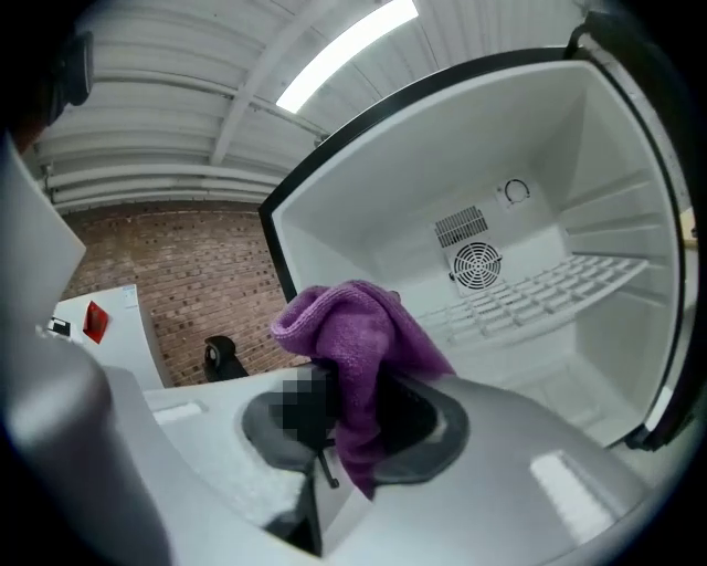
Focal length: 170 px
Input: Report the depth value at the spot at (397,170). In centimetres, please.
Output: 14.4 centimeters
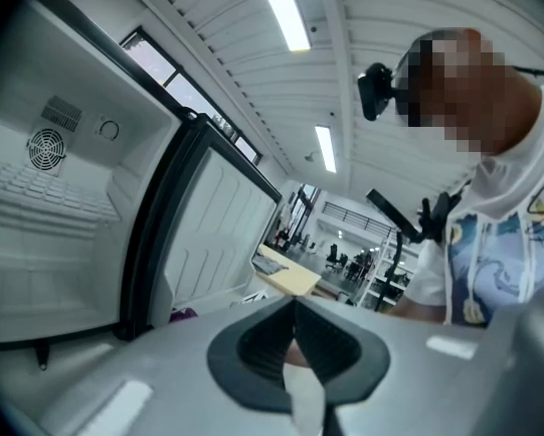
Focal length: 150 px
Input: Report the depth value at the spot at (222,262). In centimetres, please.
Output: 40.7 centimeters
